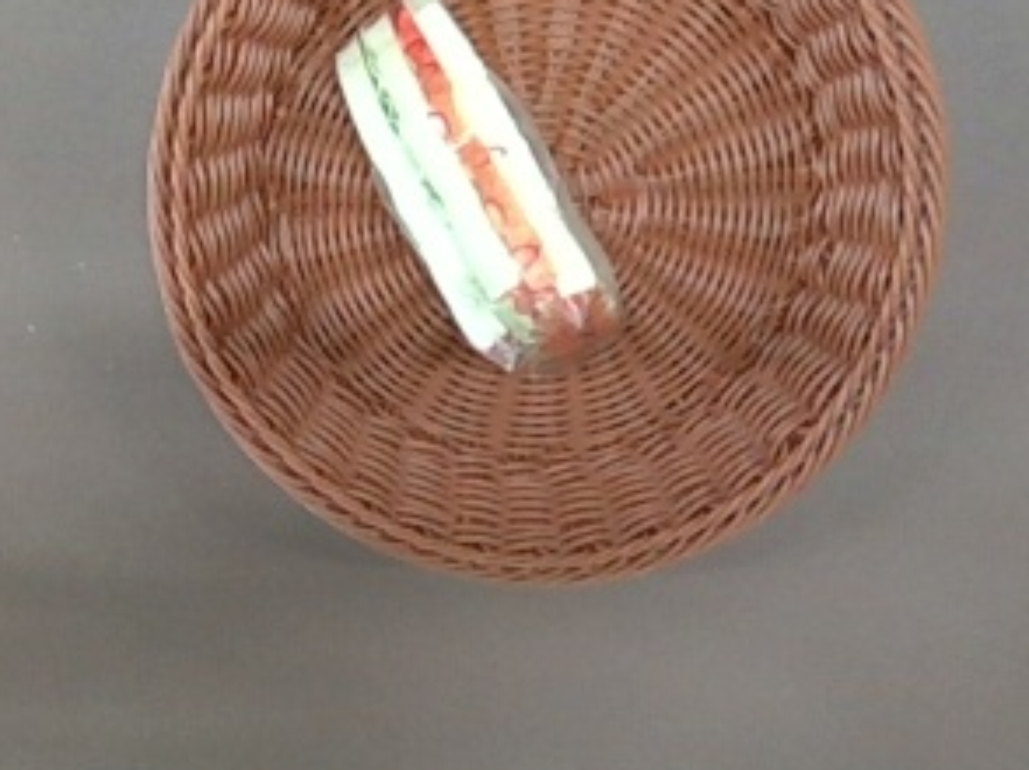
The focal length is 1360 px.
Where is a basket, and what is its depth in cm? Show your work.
Pixel: (701, 29)
Edge pixels: (152, 182), (943, 182)
Span in the image = 943 - 152 = 791 px
Actual span: about 28.8 cm
Depth = focal length * actual span / span in the image = 1360 * 28.8 / 791 = 49.5 cm
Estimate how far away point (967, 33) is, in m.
0.53
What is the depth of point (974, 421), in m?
0.57
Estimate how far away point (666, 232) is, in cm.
53.9
